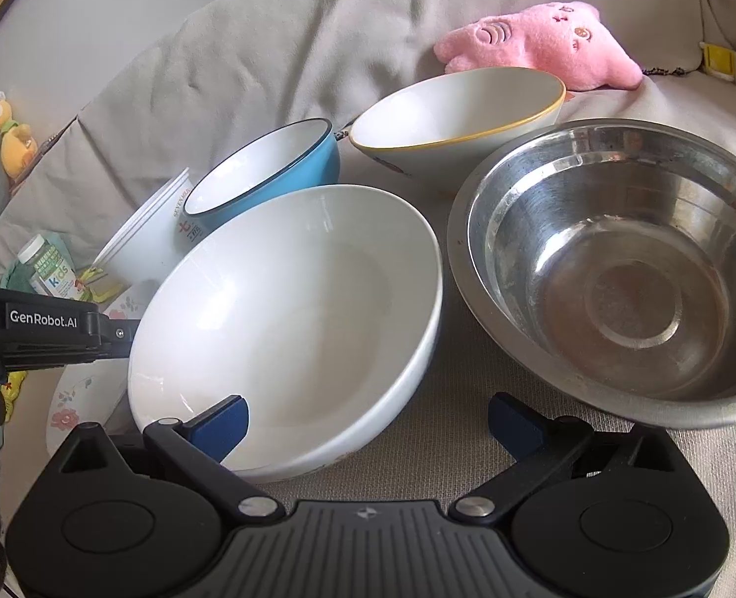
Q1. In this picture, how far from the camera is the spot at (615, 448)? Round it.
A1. 7 cm, roughly.

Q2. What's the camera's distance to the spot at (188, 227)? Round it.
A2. About 32 cm from the camera.

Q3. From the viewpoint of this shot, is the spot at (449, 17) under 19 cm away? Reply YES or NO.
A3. NO

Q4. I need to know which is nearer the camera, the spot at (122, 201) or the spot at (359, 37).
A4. The spot at (359, 37) is in front.

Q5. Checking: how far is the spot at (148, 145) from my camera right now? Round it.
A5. 47 cm.

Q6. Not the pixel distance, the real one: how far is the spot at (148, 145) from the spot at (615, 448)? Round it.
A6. Roughly 63 cm.

